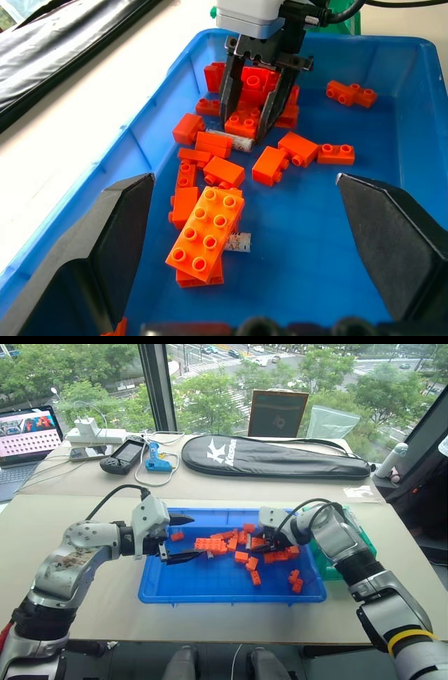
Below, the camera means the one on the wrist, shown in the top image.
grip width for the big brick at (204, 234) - 3.0 cm
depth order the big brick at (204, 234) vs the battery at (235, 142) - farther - The battery
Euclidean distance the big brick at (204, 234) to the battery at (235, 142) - 10.0 cm
